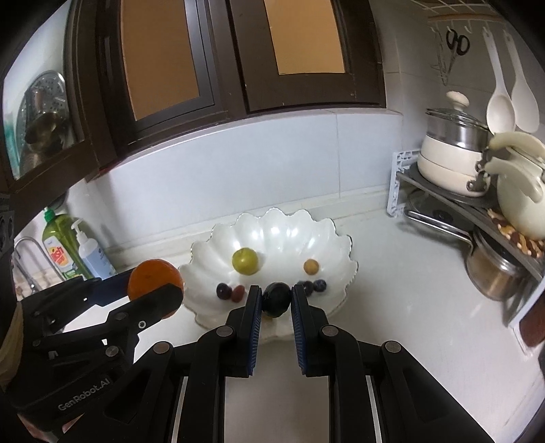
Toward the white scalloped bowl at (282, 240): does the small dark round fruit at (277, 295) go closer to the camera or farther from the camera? Farther
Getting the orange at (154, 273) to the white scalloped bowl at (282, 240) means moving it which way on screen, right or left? Right
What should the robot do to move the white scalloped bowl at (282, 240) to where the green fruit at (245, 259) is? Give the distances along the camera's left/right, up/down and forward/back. 0.067 m left; 0.030 m down; 0.066 m back
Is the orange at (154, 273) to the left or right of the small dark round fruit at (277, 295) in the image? Left
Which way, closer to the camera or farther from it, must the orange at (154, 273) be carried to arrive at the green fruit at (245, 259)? Farther
